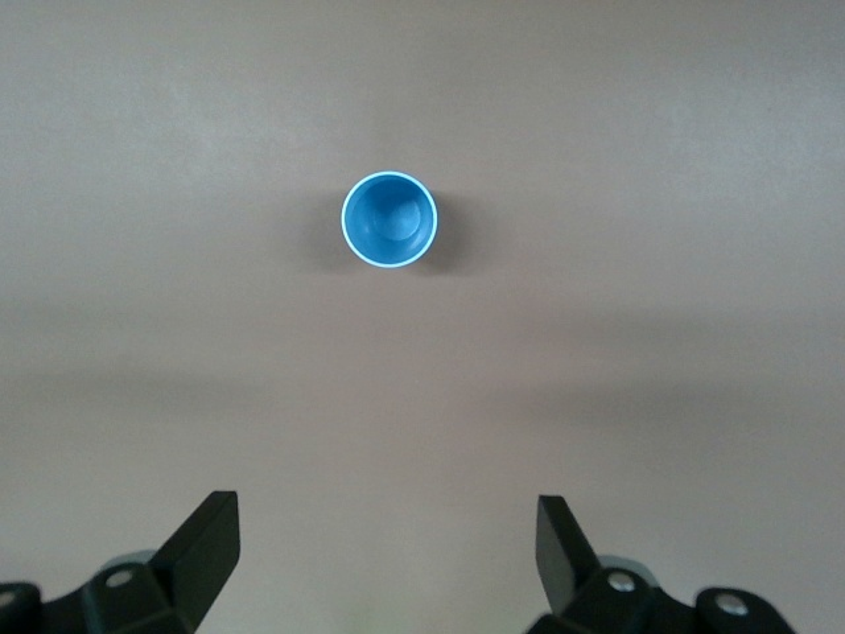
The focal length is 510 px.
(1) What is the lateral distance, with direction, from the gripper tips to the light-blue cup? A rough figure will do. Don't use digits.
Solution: left by two centimetres
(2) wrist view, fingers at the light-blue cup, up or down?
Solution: up
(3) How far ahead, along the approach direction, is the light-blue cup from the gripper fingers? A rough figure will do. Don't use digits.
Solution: thirty-six centimetres
